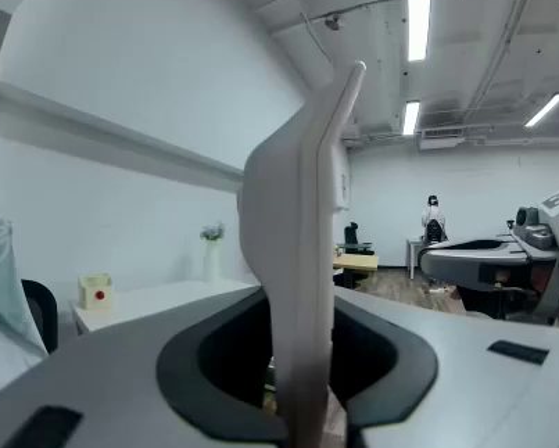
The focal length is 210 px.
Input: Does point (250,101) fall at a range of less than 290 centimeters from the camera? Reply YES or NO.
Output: YES
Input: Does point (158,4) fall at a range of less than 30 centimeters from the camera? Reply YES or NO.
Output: NO
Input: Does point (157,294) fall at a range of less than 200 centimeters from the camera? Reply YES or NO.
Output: YES
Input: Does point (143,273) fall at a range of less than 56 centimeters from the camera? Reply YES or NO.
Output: NO
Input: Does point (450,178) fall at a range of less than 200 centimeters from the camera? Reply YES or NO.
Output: NO
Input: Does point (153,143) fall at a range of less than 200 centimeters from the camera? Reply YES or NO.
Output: YES
